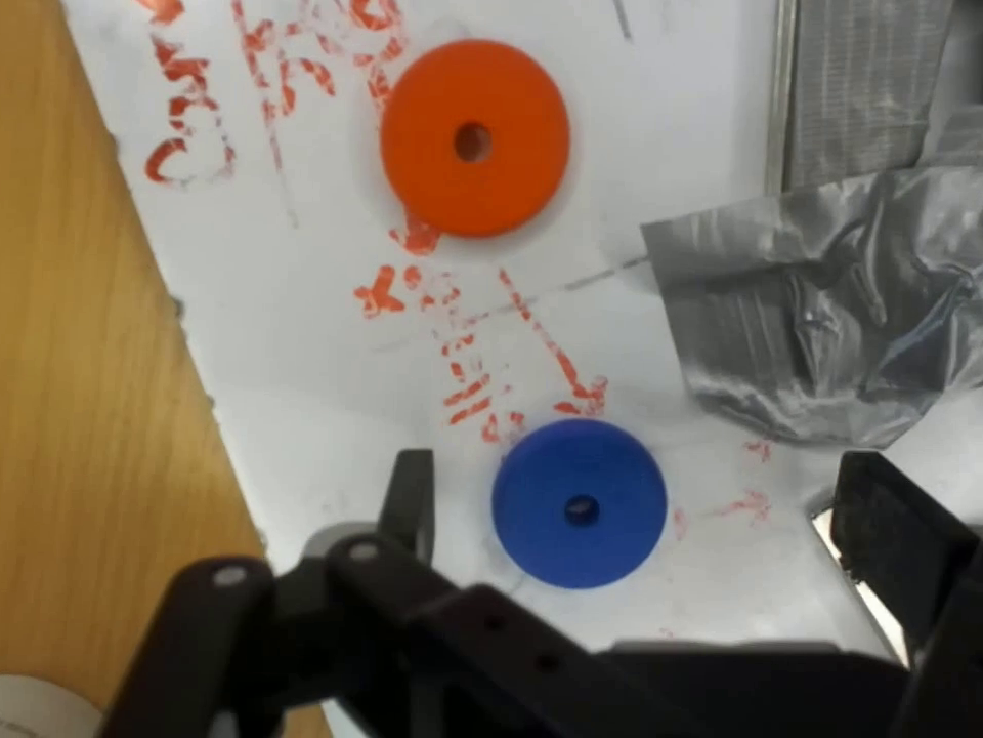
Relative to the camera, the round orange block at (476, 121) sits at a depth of 14.3 centimeters.
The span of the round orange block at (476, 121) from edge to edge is 3.6 centimeters.
